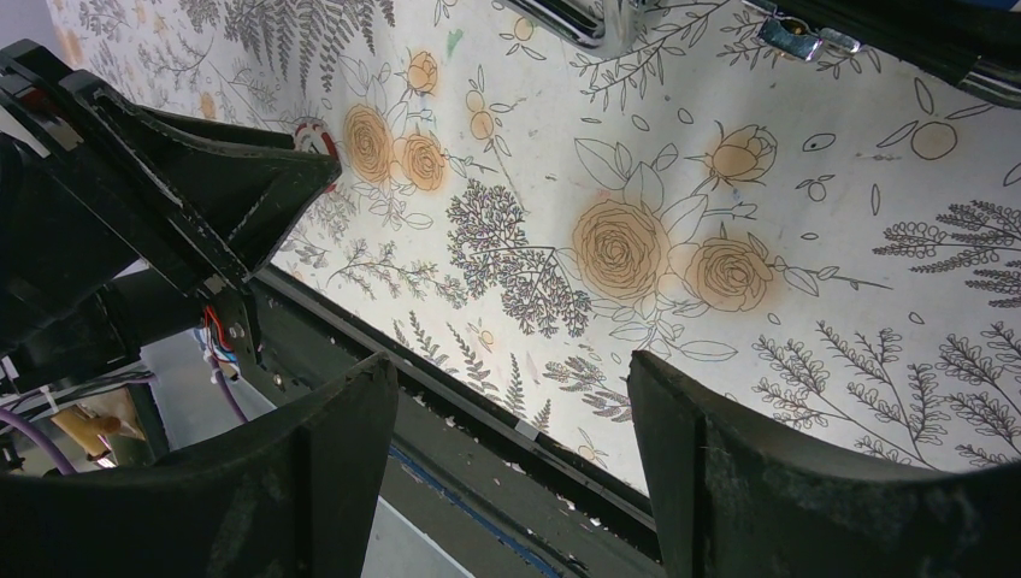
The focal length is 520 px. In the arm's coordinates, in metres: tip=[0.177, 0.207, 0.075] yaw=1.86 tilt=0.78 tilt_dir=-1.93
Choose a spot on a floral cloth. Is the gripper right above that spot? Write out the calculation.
Floral cloth: pixel (703, 201)
Spot straight below the gripper: (630, 280)
Offset right in the picture ≈ 0.024 m
Offset up in the picture ≈ 0.035 m
Picture right, in the arm's axes = (cos(yaw), sin(yaw)) = (cos(1.86), sin(1.86)) = (-0.285, 0.958)
Picture up, in the arm's axes = (-sin(yaw), cos(yaw)) = (-0.958, -0.285)
Move = offset right × picture right + offset up × picture up = 0.024 × (-0.285, 0.958) + 0.035 × (-0.958, -0.285) = (-0.040, 0.013) m
Goal = tip + move = (0.177, 0.207) + (-0.040, 0.013) = (0.137, 0.220) m
Length of the move = √((-0.040)² + 0.013²) = 0.042 m
Lined up (within 0.02 m)? 0.042 ≥ 0.02, so no
